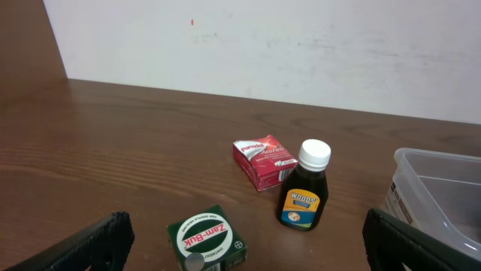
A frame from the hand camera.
1. Suppose you drive the end effector forward by 0.22 m. Would you still come up short of the green box at pixel (204,235)? (yes/no)
no
2. Suppose you drive the end effector forward by 0.09 m. Would you still come up short of the container at pixel (441,181)? (yes/no)
yes
3. Suppose you drive the end effector forward by 0.1 m. Would you still come up short of the red-and-white packet at pixel (266,161)? (yes/no)
yes
4. For the next grasp on the container at pixel (441,181), shift left or shift right? Reply in plain English.
The lateral correction needed for the container at pixel (441,181) is to the right.
5. By how much, and which way, is the green box at pixel (204,235) off to the side of the gripper? Round it. Reply in plain English.
Taken left-right from the claw, the green box at pixel (204,235) is located 0.04 m to the left.
6. I need to center on the red-and-white packet at pixel (266,161). Shift left or right? Reply in plain English.
In the photo, the red-and-white packet at pixel (266,161) is found to the right of the gripper.
7. What is the vertical displacement of the green box at pixel (204,235) from the gripper axis in the tool frame? Round it. Reply in plain English.
The TCP, moving up or down in the tool frame to center on the green box at pixel (204,235), needs to go 0.13 m down.
